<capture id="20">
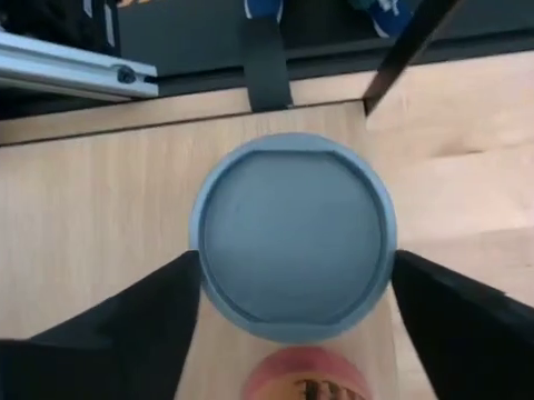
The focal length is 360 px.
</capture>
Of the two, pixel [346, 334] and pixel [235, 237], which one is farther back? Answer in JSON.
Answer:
{"result": "pixel [346, 334]"}
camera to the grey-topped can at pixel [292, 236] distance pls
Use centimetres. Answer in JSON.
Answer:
{"result_cm": 10.9}
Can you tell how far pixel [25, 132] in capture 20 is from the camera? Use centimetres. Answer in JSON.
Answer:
{"result_cm": 22.5}
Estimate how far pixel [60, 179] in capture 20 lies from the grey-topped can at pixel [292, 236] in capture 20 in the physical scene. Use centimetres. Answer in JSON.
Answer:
{"result_cm": 12.9}
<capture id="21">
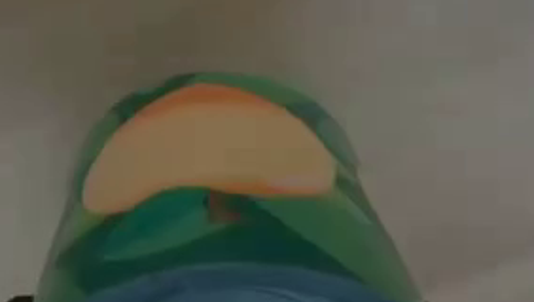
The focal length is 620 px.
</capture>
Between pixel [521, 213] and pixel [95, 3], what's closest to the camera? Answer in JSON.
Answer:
{"result": "pixel [95, 3]"}
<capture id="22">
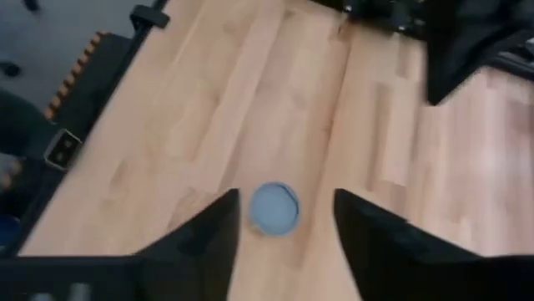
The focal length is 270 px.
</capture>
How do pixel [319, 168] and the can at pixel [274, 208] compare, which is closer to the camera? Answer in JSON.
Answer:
{"result": "can at pixel [274, 208]"}
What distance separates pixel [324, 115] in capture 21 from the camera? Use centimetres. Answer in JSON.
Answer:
{"result_cm": 14.5}
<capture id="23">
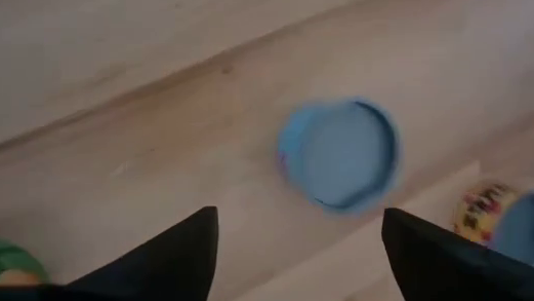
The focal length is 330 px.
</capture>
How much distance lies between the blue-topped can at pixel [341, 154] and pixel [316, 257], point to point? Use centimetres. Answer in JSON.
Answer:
{"result_cm": 7.2}
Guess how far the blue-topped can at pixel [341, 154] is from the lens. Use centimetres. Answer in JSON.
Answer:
{"result_cm": 21.6}
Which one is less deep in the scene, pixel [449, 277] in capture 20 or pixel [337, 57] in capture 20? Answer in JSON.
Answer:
{"result": "pixel [449, 277] in capture 20"}
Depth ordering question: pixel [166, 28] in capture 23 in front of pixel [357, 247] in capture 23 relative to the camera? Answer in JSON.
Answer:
{"result": true}
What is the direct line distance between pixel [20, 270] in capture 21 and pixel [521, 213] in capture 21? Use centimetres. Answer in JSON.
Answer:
{"result_cm": 13.5}
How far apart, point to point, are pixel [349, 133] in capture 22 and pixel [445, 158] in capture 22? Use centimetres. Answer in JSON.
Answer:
{"result_cm": 17.3}
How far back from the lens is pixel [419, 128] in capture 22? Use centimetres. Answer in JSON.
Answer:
{"result_cm": 46.8}
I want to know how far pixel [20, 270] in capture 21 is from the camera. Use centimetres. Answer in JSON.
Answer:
{"result_cm": 15.3}
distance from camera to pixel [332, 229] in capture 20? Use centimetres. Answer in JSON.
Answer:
{"result_cm": 10.9}
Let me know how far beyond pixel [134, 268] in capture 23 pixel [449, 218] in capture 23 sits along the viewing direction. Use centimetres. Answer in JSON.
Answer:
{"result_cm": 18.7}
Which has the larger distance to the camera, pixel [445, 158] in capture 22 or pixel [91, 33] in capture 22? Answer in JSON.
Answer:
{"result": "pixel [91, 33] in capture 22"}
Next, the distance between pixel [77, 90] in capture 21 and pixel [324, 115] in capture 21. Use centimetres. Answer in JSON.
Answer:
{"result_cm": 5.6}
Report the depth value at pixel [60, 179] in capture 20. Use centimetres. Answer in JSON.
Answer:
{"result_cm": 17.6}
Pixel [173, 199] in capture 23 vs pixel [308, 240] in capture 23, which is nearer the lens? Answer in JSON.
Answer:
{"result": "pixel [173, 199] in capture 23"}
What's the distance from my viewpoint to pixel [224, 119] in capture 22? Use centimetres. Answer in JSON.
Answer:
{"result_cm": 41.4}
